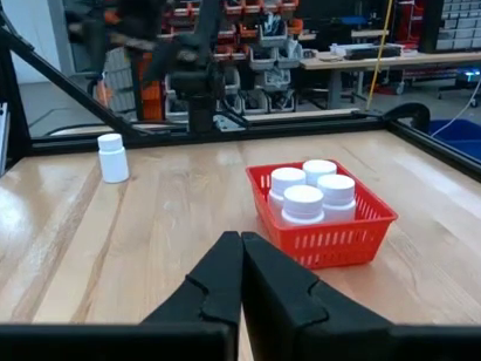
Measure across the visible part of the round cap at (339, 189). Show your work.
Real span: about 3.3 cm
Endpoints: (318, 189), (354, 189)
Apparent span = 354 - 318 = 36 px
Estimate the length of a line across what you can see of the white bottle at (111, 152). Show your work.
Real span: about 7.7 cm
Endpoints: (108, 133), (117, 182)
Apparent span = sqrt((117 - 108)^2 + (182 - 133)^2) = 50 px
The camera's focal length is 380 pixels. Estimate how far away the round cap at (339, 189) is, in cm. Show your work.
Distance = focal length * real span / apparent span = 380 * 3.3 / 36 = 34.8 cm
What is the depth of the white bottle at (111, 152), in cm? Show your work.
Distance = focal length * real span / apparent span = 380 * 7.7 / 50 = 58.5 cm
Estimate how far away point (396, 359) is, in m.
0.04
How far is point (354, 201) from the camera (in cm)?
36.7
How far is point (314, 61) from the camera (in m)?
2.16
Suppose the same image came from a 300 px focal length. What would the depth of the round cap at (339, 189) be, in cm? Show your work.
Distance = focal length * real span / apparent span = 300 * 3.3 / 36 = 27.5 cm
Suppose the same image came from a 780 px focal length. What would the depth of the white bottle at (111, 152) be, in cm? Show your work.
Distance = focal length * real span / apparent span = 780 * 7.7 / 50 = 120.1 cm
